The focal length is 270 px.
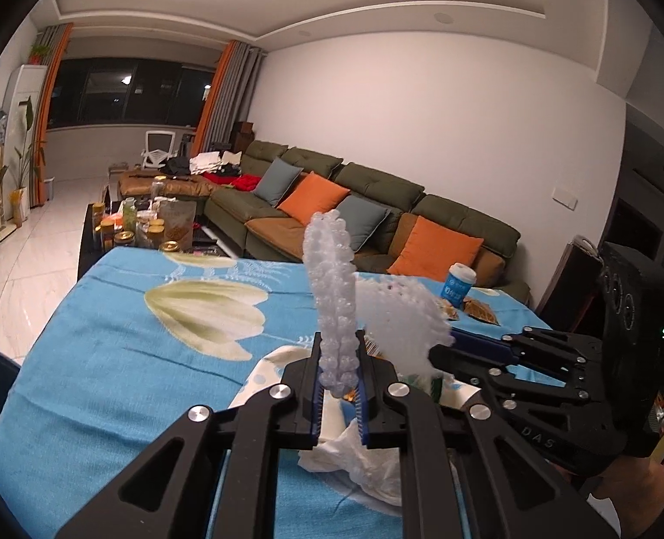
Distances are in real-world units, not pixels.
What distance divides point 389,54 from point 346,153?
107.5 cm

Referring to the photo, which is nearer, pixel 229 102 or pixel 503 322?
pixel 503 322

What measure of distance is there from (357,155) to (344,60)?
116.5cm

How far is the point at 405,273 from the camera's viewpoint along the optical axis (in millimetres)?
1352

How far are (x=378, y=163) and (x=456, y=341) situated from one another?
204.5 cm

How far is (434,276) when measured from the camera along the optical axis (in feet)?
4.200

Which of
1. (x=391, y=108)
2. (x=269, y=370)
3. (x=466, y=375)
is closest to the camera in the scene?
(x=466, y=375)

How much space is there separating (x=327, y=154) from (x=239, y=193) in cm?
81.3

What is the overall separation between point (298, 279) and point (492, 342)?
0.288 m

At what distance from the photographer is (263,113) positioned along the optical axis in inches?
114.10

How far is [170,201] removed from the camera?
0.911 m

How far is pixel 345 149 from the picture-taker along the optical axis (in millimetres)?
2161

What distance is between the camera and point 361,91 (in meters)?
2.005

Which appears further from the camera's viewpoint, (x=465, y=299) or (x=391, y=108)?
(x=391, y=108)

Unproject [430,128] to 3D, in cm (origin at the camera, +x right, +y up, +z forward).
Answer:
(71.9, 104.4, 166.4)

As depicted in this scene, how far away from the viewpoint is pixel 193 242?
3.363 feet

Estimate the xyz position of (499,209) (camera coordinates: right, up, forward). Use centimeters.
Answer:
(106.5, 38.5, 142.4)

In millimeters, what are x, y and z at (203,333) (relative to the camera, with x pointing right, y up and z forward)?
(-121, -59, 224)

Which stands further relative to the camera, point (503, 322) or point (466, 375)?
point (503, 322)

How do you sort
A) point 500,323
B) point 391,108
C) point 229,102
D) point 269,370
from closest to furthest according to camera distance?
1. point 269,370
2. point 500,323
3. point 391,108
4. point 229,102

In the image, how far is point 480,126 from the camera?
1.415m

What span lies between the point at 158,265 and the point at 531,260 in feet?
5.884

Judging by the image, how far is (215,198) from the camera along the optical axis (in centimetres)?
199.4
